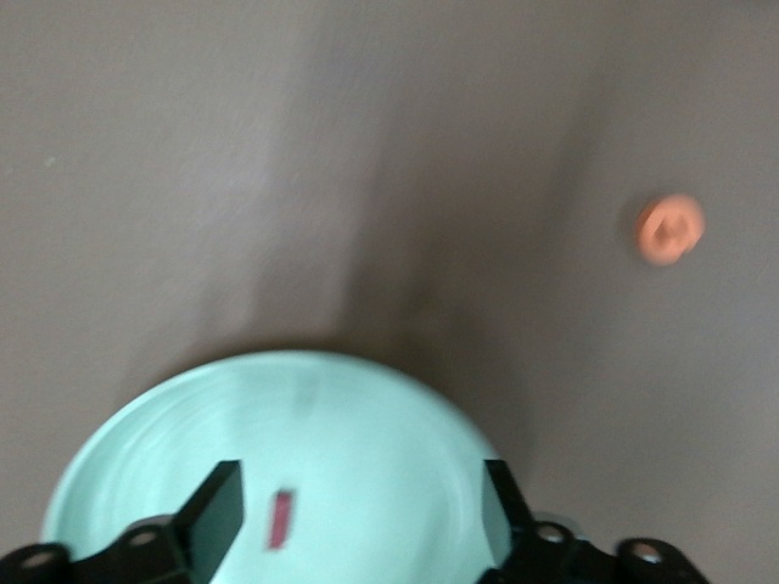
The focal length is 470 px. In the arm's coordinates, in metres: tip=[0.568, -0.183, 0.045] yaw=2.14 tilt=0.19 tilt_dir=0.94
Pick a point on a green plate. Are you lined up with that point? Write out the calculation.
Green plate: pixel (377, 456)
Where the gripper would land: (362, 415)
Gap right in the image ≈ 0.005 m
Gap up in the image ≈ -0.021 m
Image right, in the arm's axes = (cos(yaw), sin(yaw)) = (cos(2.14), sin(2.14)) = (-0.539, 0.842)
Image up, in the arm's axes = (-sin(yaw), cos(yaw)) = (-0.842, -0.539)
Move = gap right × image right + gap up × image up = 0.005 × (-0.539, 0.842) + (-0.021) × (-0.842, -0.539) = (0.015, 0.016) m
Target = tip + move = (0.568, -0.183) + (0.015, 0.016) = (0.583, -0.167) m
Distance to move = √(0.015² + 0.016²) = 0.022 m
Lined up (within 0.02 m)? 0.022 ≥ 0.02, so no
